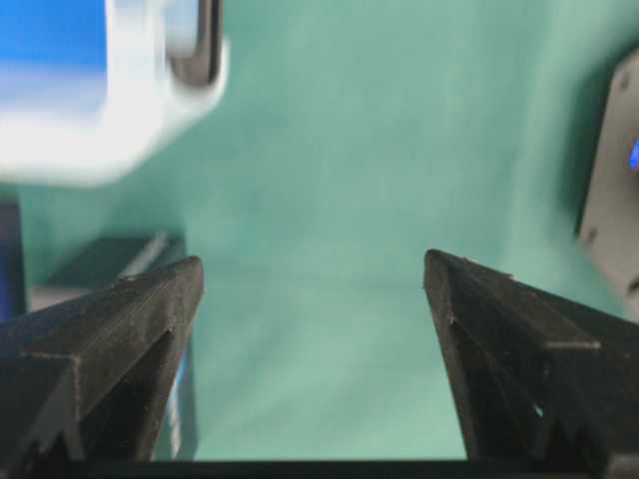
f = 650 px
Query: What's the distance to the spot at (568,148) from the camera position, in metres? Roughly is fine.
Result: 0.36 m
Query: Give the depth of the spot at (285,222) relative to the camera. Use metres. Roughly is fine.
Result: 0.38 m
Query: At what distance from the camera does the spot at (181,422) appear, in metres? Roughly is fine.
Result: 0.40 m
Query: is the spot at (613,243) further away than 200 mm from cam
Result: yes
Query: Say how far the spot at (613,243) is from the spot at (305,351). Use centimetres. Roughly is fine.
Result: 19 cm
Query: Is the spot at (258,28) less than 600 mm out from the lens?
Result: yes
